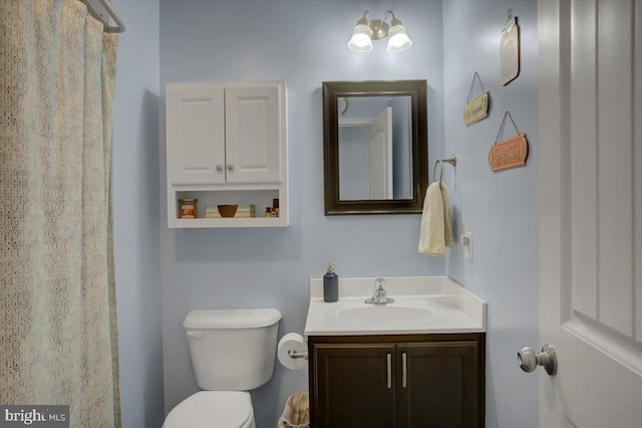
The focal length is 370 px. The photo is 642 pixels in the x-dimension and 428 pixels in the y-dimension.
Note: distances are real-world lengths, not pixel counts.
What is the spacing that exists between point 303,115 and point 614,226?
163cm

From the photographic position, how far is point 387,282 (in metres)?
2.03

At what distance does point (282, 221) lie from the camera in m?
1.88

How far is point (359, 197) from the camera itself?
6.61 feet

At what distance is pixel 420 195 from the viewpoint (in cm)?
200

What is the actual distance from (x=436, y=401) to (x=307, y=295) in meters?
0.83

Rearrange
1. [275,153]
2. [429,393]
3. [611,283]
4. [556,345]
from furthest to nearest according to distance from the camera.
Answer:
[275,153] > [429,393] > [556,345] > [611,283]

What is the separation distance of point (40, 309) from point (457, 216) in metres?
1.65

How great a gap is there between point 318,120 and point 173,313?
4.41ft

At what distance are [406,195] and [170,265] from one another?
1.36 metres

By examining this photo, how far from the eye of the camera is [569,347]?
2.48ft

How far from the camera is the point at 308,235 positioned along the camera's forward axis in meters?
2.05

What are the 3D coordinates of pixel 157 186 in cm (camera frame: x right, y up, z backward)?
(-90, 15, -204)

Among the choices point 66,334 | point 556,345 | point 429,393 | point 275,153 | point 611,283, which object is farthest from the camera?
point 275,153

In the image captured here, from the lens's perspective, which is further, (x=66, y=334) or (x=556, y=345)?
(x=66, y=334)

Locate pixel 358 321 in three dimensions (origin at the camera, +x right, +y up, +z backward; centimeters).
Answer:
(19, -53, -183)

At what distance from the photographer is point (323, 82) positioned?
200 cm

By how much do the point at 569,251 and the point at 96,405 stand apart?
1.49 metres

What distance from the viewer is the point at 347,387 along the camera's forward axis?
4.93 ft

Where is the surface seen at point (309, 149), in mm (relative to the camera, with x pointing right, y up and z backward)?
(-64, 358, -2043)

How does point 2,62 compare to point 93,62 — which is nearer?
point 2,62

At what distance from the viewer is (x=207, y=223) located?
188cm
